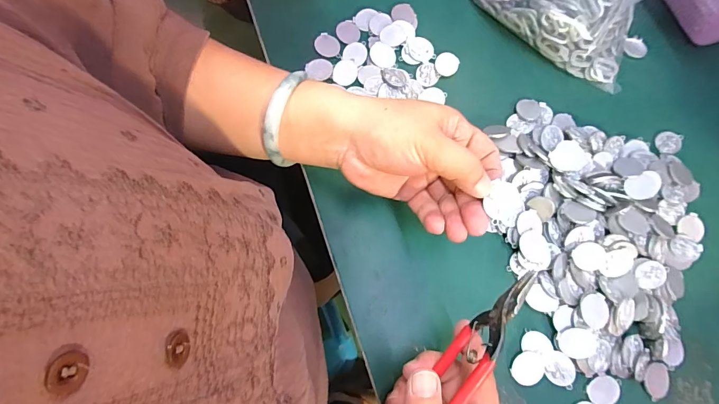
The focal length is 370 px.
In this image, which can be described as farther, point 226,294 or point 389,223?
point 389,223

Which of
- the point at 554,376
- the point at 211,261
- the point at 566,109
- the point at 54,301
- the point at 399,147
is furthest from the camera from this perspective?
the point at 566,109

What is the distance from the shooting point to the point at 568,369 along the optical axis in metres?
0.282

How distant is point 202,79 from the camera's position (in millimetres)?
254

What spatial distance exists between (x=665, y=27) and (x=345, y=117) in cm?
37.4

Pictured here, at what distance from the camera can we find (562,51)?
0.345 metres

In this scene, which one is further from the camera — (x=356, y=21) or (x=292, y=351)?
(x=356, y=21)

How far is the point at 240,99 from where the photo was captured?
25.7 centimetres

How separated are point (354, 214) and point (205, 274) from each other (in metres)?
0.166

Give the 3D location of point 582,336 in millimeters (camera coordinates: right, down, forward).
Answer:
(169, 102, 285)

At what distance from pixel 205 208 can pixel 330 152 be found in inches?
3.95

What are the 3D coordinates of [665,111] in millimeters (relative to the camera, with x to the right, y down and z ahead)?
(293, -87, 358)

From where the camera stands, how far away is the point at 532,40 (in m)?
0.353

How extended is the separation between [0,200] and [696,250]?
0.443 m

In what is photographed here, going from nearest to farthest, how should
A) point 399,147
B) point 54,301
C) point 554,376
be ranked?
point 54,301, point 399,147, point 554,376

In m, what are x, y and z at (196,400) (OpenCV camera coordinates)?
(-0.067, 0.081, 0.153)

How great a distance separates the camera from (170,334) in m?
0.148

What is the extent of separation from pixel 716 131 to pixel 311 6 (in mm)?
402

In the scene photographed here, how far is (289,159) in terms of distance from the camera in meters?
0.271

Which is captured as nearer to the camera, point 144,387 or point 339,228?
point 144,387

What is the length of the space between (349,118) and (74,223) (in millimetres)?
154

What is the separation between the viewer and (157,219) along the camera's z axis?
0.505ft

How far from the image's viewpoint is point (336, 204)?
318 millimetres
